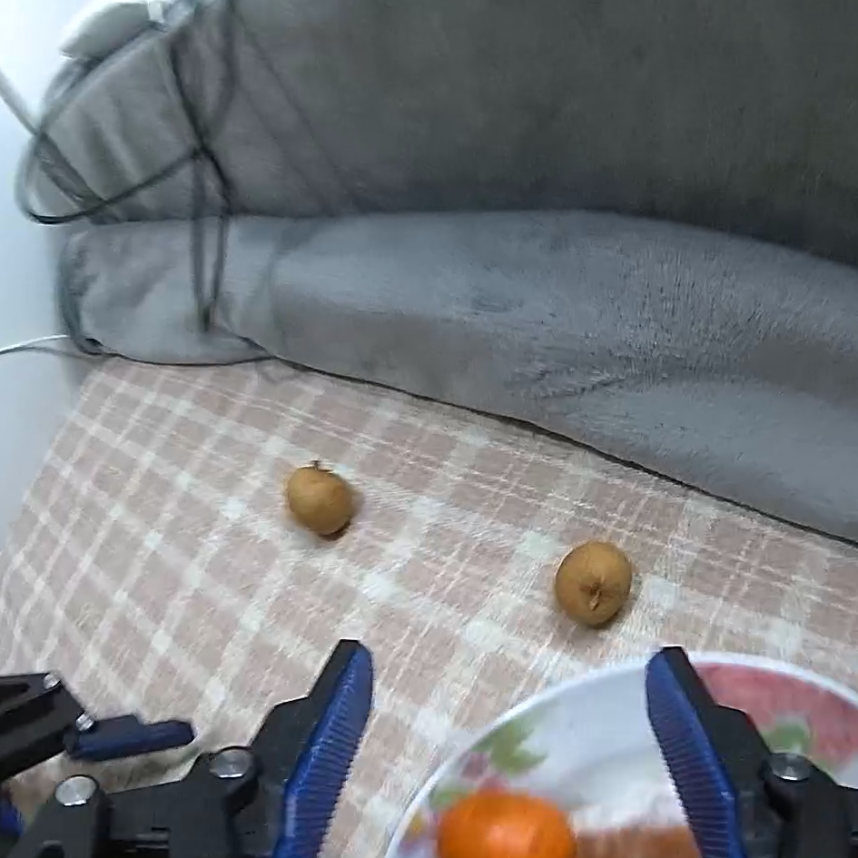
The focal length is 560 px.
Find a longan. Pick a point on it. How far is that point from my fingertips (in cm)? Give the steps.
Where the fingertips would meet: at (507, 667), depth ≈ 12.9 cm
Longan: at (592, 584), depth ≈ 17.6 cm
Ahead = object depth − fingertip depth = 17.6 − 12.9 = 4.7 cm
Right of the fingertips ≈ 2.7 cm
Down from the fingertips ≈ -1.4 cm
Total distance = √(ahead² + right² + down²) = √(4.7² + 2.7² + (-1.4)²) = 5.6 cm
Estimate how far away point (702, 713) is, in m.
0.087
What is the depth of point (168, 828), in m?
0.061
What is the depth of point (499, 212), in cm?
18.9
